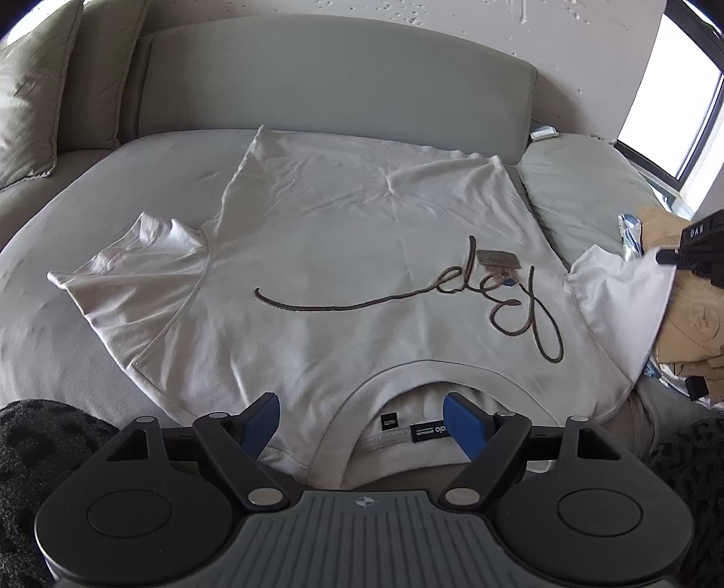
What's the camera depth reading for the white T-shirt at 344,253? No need to be exact. -> 286 mm.
What's the 3D distance the spot at 354,92 to the white T-shirt at 344,253? No need to be exact. -> 447 mm.
Find the depth of the grey sofa seat at 150,168. No need to be exact. -> 402 mm.
Estimate the distance between the camera and the spot at 276,357. No need to be exact. -> 198 mm.
What's the camera's distance to the spot at 195,310? No need to be exact. -> 217 mm.
When you look at this picture and think about how far things are from the camera, which would you say is nearer, the spot at 601,201 or the spot at 354,92? -> The spot at 601,201.
